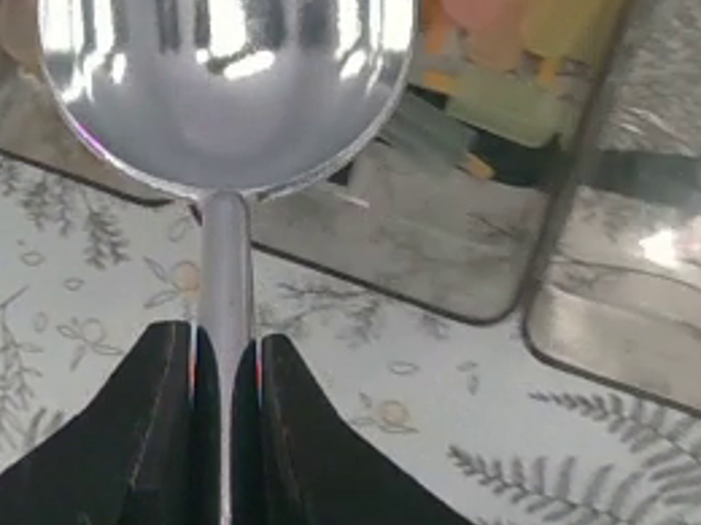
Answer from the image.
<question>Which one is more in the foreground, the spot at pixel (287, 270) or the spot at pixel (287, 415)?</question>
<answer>It looks like the spot at pixel (287, 415) is nearer.</answer>
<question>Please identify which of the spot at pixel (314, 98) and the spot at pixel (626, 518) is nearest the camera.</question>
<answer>It looks like the spot at pixel (314, 98) is nearer.</answer>
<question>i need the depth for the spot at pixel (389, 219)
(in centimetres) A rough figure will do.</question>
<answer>Somewhere near 29 cm.</answer>
